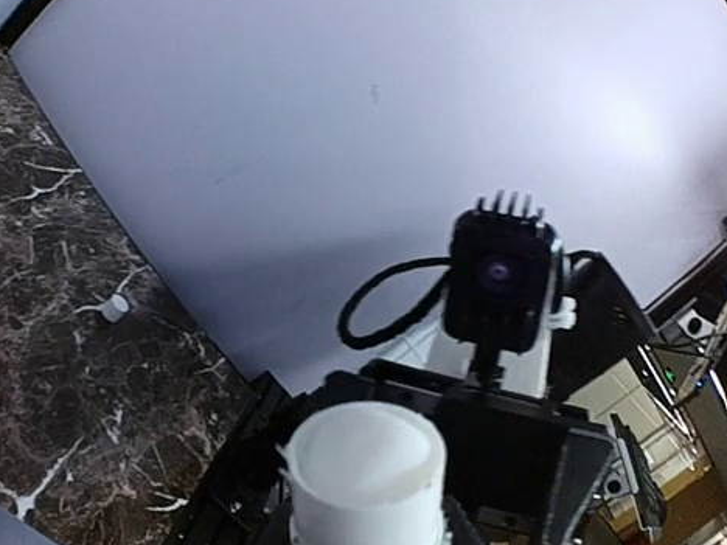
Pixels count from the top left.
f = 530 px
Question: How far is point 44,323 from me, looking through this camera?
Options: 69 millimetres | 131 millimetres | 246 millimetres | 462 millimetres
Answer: 462 millimetres

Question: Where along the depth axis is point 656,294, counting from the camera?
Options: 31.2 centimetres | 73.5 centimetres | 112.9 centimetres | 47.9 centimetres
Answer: 73.5 centimetres

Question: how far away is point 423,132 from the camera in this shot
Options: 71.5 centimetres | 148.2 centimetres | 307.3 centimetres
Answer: 71.5 centimetres

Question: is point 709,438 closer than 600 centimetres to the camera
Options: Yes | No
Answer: Yes

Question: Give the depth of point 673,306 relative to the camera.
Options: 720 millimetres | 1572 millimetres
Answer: 720 millimetres

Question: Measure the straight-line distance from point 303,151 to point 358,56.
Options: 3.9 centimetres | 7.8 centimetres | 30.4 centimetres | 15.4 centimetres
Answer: 15.4 centimetres

